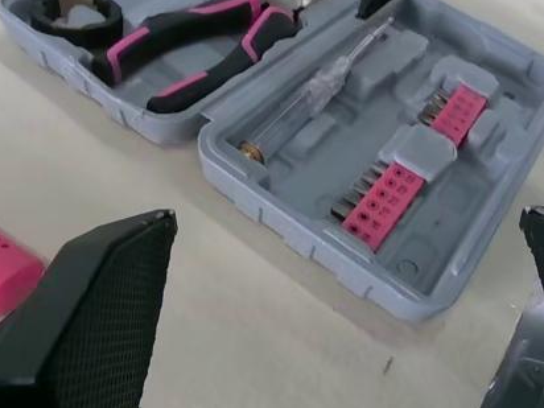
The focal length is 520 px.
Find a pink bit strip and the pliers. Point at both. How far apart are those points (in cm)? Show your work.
Pink bit strip: at (383, 205), depth ≈ 20.9 cm
Pliers: at (266, 13), depth ≈ 27.5 cm
Gap in the image plane ≈ 11.2 cm
Depth gap = 27.5 - 20.9 = 6.6 cm
Total distance = sqrt(gap in the image plane^2 + depth gap^2) = sqrt(11.2^2 + 6.6^2) = 13.0 cm
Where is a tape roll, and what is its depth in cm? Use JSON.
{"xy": [52, 7], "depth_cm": 25.8}
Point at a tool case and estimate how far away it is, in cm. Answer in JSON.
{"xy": [436, 49], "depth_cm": 30.7}
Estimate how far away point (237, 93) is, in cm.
23.4
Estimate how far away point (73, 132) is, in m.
0.228
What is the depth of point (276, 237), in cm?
21.1
